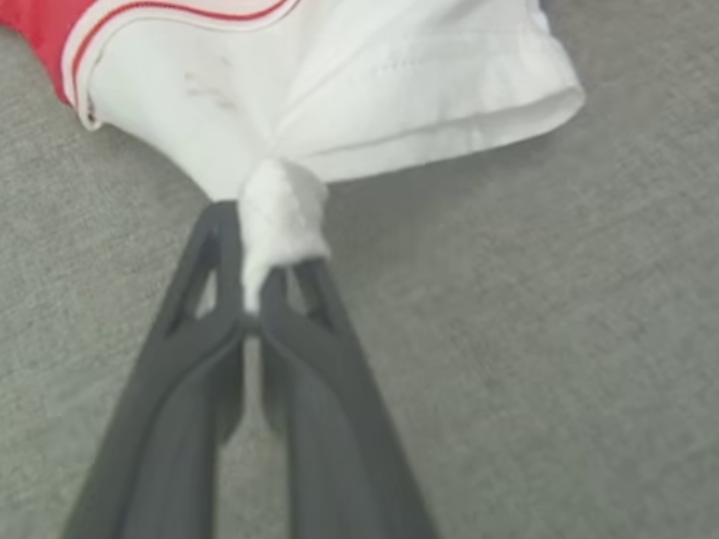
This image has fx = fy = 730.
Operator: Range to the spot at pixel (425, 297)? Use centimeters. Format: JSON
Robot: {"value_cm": 17.1}
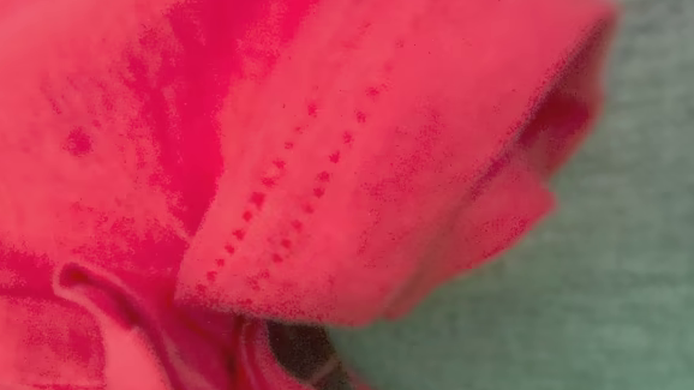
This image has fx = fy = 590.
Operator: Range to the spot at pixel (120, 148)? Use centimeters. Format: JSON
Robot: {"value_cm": 8.5}
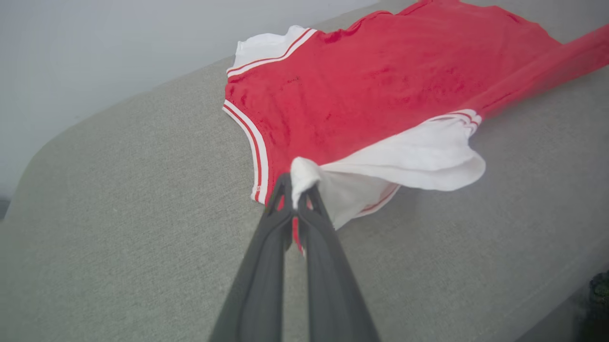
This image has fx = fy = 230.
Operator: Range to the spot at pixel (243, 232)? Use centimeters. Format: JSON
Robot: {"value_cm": 21.4}
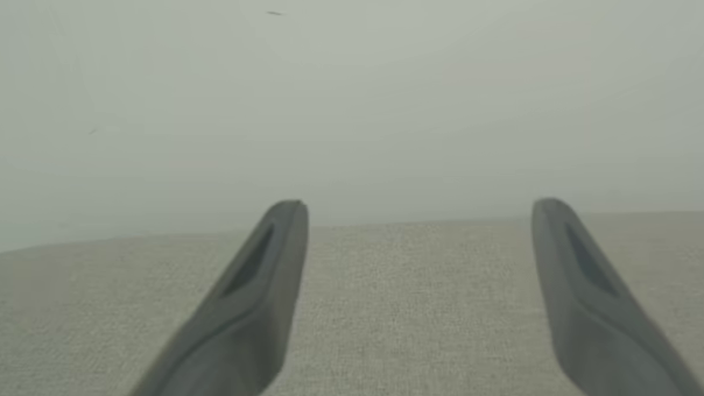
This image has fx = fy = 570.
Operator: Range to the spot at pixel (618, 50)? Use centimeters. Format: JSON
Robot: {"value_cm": 56.5}
